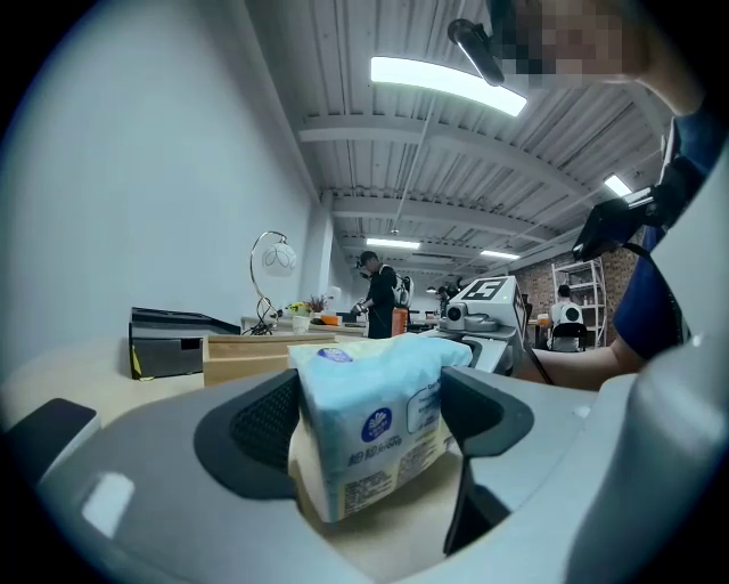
Prompt: How far does point (426, 179) lie from the point of view of this shot?
Response: 216 centimeters

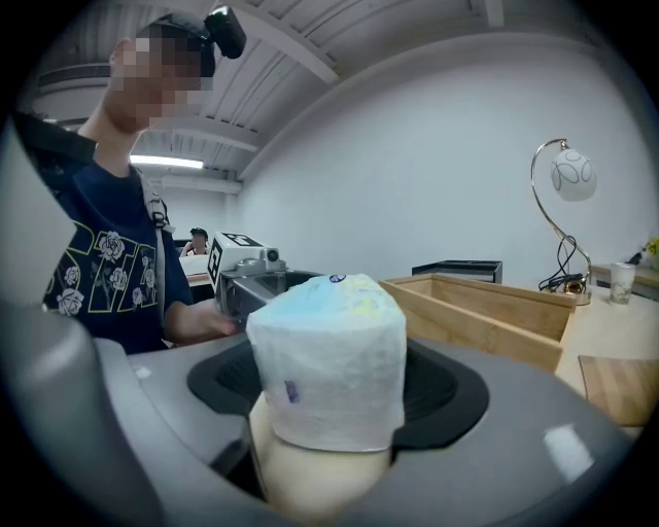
Prompt: How far does point (217, 135) lie from the point of view of this shot?
Response: 172 centimeters

